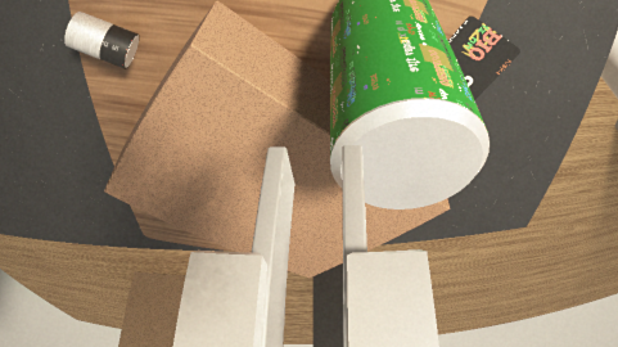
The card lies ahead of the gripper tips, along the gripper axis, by 0.152 metres.
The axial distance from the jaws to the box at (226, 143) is 0.094 metres.
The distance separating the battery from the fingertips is 0.198 metres.
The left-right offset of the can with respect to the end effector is 0.027 metres right.
